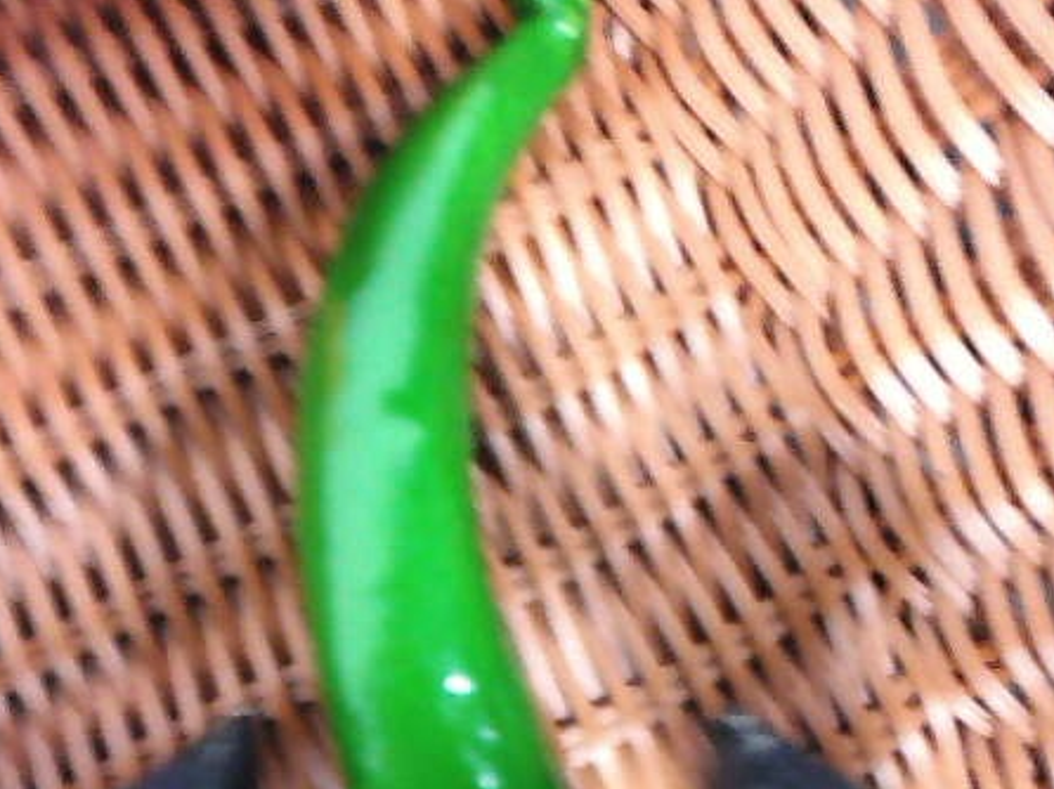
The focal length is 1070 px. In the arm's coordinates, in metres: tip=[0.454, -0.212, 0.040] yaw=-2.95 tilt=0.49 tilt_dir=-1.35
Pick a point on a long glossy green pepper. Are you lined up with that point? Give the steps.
Long glossy green pepper: at (424, 667)
Going straight down, the gripper lands at: (487, 745)
Gap right in the picture ≈ -0.006 m
Gap up in the picture ≈ 0.009 m
Picture right, in the arm's axes = (cos(yaw), sin(yaw)) = (cos(-2.95), sin(-2.95)) = (-0.982, -0.190)
Picture up, in the arm's axes = (-sin(yaw), cos(yaw)) = (0.190, -0.982)
Move = gap right × picture right + gap up × picture up = -0.006 × (-0.982, -0.190) + 0.009 × (0.190, -0.982) = (0.008, -0.008) m
Target = tip + move = (0.454, -0.212) + (0.008, -0.008) = (0.462, -0.220) m
Distance to move = √(0.008² + (-0.008)²) = 0.011 m
Lined up (within 0.02 m)? 0.011 < 0.02, so yes
